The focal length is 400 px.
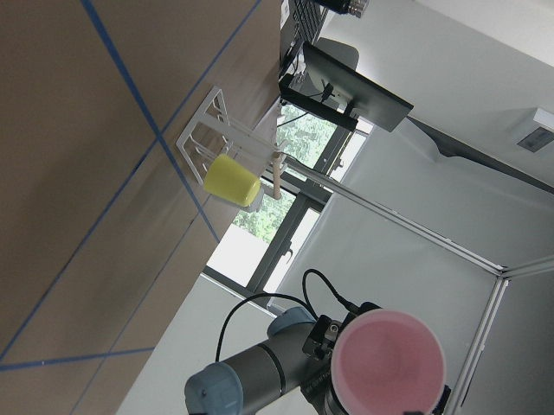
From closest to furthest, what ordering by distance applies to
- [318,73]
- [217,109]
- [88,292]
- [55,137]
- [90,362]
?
1. [55,137]
2. [88,292]
3. [217,109]
4. [90,362]
5. [318,73]

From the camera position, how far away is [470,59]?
226.4 cm

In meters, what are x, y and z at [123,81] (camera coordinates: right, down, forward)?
(-0.189, -0.158, 0.494)

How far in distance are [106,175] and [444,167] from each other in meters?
2.81

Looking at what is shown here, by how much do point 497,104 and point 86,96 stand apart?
2594 mm

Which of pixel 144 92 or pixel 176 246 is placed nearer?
pixel 144 92

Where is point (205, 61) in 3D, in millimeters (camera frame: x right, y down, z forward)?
(-118, -243, 660)

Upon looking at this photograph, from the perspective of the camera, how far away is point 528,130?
241.3 centimetres

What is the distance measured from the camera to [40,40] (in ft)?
1.17

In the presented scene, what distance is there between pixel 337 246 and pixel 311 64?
1.74 m

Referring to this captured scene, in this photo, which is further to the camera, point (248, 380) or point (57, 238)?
point (248, 380)

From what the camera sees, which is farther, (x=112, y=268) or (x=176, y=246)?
(x=176, y=246)

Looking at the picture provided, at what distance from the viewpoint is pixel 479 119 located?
8.691 ft

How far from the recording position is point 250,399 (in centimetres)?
56.3

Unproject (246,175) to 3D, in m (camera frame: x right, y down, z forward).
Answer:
(-0.055, -0.060, 0.706)

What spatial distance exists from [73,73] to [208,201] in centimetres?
65.1

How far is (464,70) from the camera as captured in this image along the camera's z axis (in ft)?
7.74

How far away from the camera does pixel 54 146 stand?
44.3 cm

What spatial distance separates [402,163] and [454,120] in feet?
1.47

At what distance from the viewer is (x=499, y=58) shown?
2163 millimetres

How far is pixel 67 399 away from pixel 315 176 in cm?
99.0

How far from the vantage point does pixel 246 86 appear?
886 millimetres

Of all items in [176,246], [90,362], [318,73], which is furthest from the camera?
[318,73]
